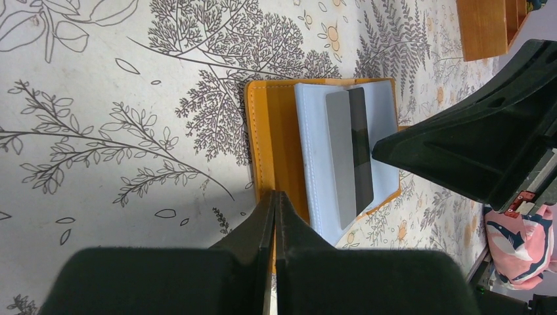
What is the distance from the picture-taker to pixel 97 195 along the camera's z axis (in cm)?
10.0

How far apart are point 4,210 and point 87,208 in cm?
2.1

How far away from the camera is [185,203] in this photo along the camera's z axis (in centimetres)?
12.3

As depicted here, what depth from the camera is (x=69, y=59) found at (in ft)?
0.30

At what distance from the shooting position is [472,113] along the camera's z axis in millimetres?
174

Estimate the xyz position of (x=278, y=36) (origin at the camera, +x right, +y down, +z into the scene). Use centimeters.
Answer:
(-0.1, -6.9, 15.6)

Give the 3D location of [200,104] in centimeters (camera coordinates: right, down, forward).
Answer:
(-3.6, -2.5, 12.6)

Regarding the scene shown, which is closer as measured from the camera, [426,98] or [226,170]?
[226,170]

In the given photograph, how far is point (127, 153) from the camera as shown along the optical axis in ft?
0.35

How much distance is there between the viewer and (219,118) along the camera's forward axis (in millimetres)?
132

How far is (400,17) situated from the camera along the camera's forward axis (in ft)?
0.84

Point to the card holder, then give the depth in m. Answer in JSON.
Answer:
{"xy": [276, 130], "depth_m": 0.148}

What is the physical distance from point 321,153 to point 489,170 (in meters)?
0.12

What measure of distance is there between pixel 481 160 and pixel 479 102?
3.8cm

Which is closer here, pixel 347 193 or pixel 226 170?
pixel 226 170

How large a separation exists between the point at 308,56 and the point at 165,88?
0.09 m

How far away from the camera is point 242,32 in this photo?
0.14 metres

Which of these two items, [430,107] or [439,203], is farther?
[439,203]
